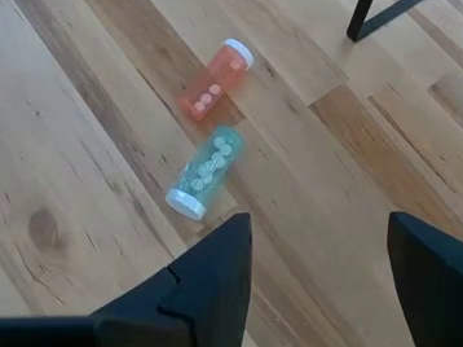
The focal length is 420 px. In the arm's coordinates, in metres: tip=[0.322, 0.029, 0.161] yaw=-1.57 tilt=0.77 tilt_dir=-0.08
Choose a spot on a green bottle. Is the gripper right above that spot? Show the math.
Green bottle: at (204, 172)
Spot straight below the gripper: (284, 293)
Error right in the image ≈ -0.054 m
Error up in the image ≈ 0.075 m
Image right, in the arm's axes = (cos(yaw), sin(yaw)) = (cos(-1.57), sin(-1.57)) = (0.001, -1.000)
Image up, in the arm's axes = (-sin(yaw), cos(yaw)) = (1.000, 0.001)
Move = error right × image right + error up × image up = -0.054 × (0.001, -1.000) + 0.075 × (1.000, 0.001) = (0.075, 0.054) m
New position = tip + move = (0.322, 0.029) + (0.075, 0.054) = (0.397, 0.083) m
Distance to move = √(0.075² + 0.054²) = 0.092 m
Lined up (within 0.02 m)? 0.092 ≥ 0.02, so no
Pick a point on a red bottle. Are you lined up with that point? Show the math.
Red bottle: at (215, 82)
Spot straight below the gripper: (284, 293)
Error right in the image ≈ -0.054 m
Error up in the image ≈ 0.151 m
Image right, in the arm's axes = (cos(yaw), sin(yaw)) = (cos(-1.57), sin(-1.57)) = (0.001, -1.000)
Image up, in the arm's axes = (-sin(yaw), cos(yaw)) = (1.000, 0.001)
Move = error right × image right + error up × image up = -0.054 × (0.001, -1.000) + 0.151 × (1.000, 0.001) = (0.151, 0.054) m
New position = tip + move = (0.322, 0.029) + (0.151, 0.054) = (0.473, 0.083) m
Distance to move = √(0.151² + 0.054²) = 0.160 m
Lined up (within 0.02 m)? 0.160 ≥ 0.02, so no
